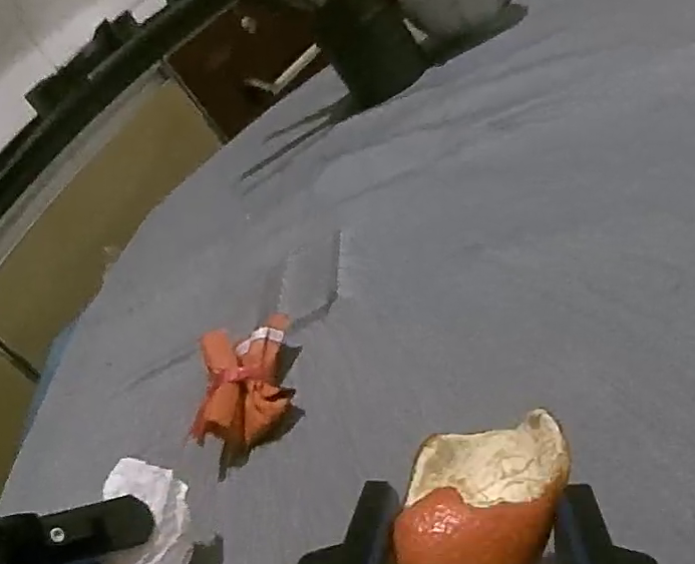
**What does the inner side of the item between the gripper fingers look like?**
Pale cream and wrinkled

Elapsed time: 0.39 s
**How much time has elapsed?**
The elapsed time is 0.39 s.

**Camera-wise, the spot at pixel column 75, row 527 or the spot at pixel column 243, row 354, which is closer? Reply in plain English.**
Pretty sure it's the spot at pixel column 75, row 527.

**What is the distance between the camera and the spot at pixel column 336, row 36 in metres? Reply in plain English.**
Its depth is about 0.493 meters.

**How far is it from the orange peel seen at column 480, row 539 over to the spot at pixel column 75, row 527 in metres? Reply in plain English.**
Around 0.153 meters, point to point.

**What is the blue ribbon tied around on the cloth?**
The tie is red, around an orange bundle

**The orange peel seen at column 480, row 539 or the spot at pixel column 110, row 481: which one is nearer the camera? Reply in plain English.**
Looks like the orange peel seen at column 480, row 539.

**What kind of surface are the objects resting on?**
They are on a surface covered with slightly creased grey fabric.

